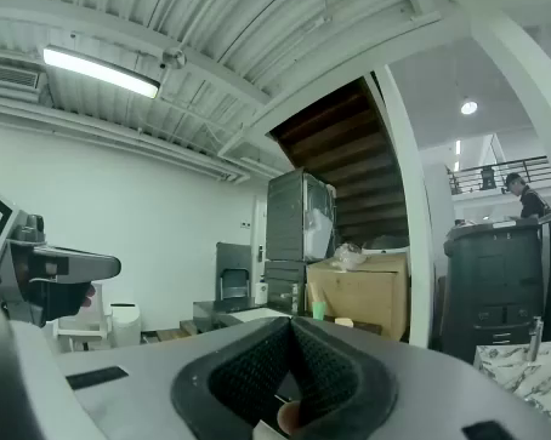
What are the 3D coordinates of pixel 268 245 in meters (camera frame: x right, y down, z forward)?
(-0.067, 0.250, 1.797)

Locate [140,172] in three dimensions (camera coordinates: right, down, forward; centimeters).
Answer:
(-199.3, -69.9, 237.2)

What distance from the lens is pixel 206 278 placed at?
276.6 cm

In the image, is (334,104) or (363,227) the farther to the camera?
(363,227)

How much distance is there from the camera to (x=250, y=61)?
4.793ft

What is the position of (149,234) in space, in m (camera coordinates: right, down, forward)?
(-1.778, 0.195, 2.354)

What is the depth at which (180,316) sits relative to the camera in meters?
2.370

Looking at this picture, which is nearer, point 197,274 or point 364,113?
point 364,113

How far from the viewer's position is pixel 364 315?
77.7 centimetres

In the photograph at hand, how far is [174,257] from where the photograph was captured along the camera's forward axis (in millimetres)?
2516

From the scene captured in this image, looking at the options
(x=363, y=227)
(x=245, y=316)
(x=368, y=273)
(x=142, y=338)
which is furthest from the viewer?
(x=363, y=227)

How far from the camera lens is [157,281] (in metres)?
2.292

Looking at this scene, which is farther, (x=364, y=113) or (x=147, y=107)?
(x=147, y=107)

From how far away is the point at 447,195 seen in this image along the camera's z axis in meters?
1.559

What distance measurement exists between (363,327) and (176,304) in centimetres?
260.1

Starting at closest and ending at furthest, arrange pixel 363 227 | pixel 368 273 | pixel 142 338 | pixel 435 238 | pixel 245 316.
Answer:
pixel 368 273 → pixel 245 316 → pixel 435 238 → pixel 142 338 → pixel 363 227

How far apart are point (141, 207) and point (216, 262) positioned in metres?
1.359

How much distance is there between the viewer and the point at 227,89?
158.4 centimetres

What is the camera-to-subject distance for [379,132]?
69.73 inches

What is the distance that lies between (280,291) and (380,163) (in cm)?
184.7

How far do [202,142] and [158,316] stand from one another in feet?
8.847

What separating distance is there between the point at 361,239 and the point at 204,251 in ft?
8.451

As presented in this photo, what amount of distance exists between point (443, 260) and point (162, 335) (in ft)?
11.493
